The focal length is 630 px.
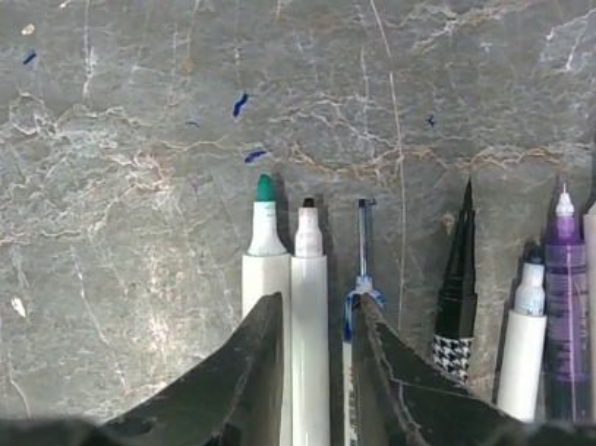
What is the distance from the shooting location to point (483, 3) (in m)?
0.153

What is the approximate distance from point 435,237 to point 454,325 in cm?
2.2

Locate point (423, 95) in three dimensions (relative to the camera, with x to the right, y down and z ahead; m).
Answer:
(0.031, -0.031, 0.156)

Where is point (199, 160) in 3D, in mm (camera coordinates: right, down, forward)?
(-25, -16, 166)

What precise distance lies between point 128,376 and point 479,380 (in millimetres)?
94

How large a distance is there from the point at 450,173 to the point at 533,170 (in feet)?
0.067

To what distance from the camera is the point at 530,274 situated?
0.150 metres

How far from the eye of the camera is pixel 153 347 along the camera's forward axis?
0.562ft

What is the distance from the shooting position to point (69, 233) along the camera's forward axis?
0.173m

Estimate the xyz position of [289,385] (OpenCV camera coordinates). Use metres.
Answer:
(-0.002, 0.041, 0.161)

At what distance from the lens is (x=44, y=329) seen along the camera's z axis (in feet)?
0.579

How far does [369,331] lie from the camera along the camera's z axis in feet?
0.380

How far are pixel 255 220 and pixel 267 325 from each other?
0.045 metres

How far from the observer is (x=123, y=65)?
16.7 cm

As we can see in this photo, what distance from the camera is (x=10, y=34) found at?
6.75 inches

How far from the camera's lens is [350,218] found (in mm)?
161

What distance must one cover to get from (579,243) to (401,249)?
0.139 ft

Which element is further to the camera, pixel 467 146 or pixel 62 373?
pixel 62 373

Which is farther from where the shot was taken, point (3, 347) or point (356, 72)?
point (3, 347)
